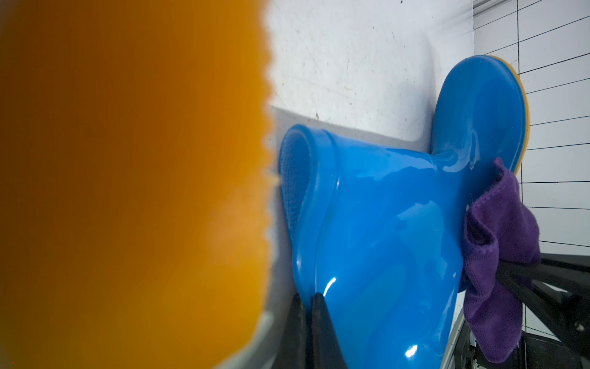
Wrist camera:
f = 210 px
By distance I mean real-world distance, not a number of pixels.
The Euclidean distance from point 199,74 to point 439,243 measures 174 millimetres.
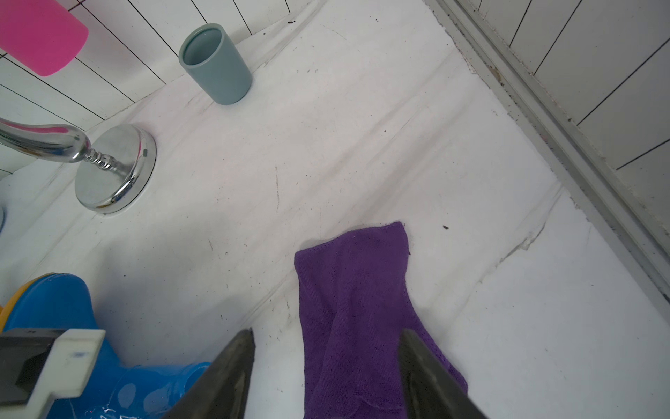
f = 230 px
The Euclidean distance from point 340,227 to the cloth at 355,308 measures 83 millimetres.
